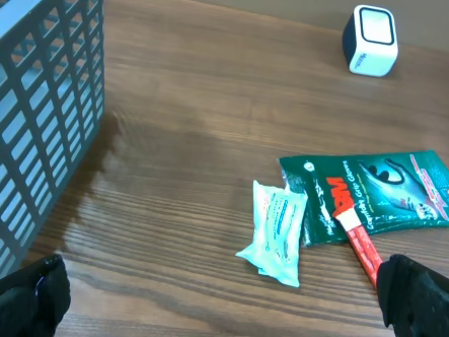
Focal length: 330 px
- fingertip distance (the basket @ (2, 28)): 0.191m.
